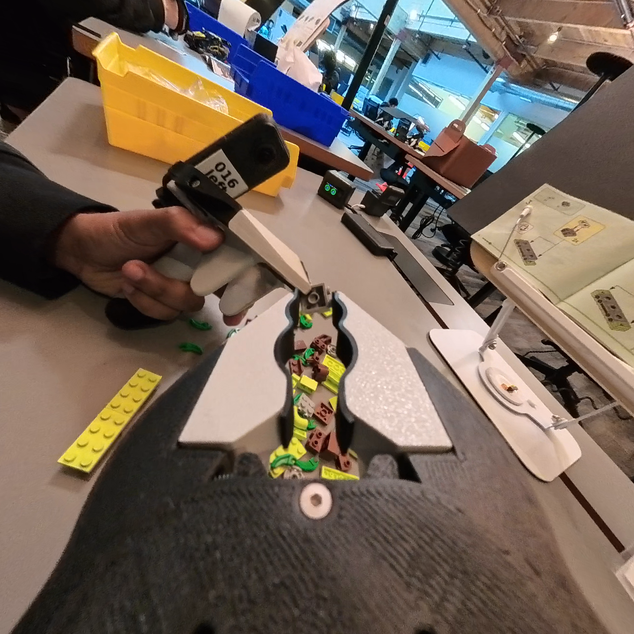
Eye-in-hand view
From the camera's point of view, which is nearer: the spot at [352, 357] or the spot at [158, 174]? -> the spot at [352, 357]
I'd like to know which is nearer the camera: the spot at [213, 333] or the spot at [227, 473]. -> the spot at [227, 473]
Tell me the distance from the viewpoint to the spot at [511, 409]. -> about 36.5 centimetres
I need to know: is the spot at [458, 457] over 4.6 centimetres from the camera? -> yes
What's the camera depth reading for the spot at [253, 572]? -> about 4.1 centimetres
